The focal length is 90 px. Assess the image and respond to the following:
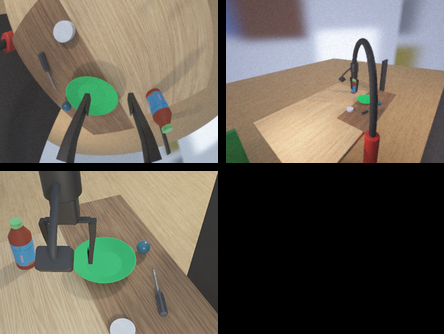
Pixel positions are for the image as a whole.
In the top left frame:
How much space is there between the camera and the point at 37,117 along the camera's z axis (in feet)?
1.56

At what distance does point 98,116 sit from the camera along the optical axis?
1.260ft

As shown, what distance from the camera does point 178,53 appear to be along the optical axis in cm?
21.4

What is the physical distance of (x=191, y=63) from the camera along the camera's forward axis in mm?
225

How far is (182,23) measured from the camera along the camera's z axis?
16.2cm

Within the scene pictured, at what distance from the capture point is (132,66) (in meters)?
0.25

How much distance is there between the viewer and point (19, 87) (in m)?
0.40

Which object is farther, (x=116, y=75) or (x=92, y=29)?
(x=116, y=75)

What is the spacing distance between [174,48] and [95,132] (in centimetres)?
55.6

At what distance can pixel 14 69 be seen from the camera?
14.92 inches

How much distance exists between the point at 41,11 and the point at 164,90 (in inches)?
18.70

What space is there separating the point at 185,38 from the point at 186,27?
3.5 cm

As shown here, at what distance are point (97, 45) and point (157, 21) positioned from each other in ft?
0.55

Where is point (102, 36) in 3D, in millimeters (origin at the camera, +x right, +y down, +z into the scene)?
(-17, -111, 207)

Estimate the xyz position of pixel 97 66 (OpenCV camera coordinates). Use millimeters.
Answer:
(-33, -41, 253)

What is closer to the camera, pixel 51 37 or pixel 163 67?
pixel 51 37
